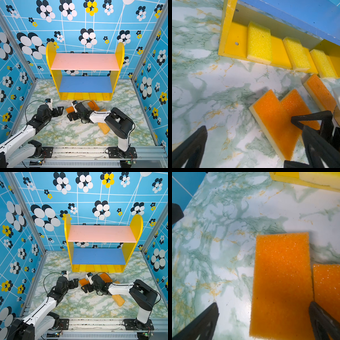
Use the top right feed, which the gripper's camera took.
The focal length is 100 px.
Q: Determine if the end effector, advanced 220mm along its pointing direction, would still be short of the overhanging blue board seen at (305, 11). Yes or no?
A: No.
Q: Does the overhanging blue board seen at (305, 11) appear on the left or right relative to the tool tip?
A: Right.
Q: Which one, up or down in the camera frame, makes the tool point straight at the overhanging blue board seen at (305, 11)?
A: Up.
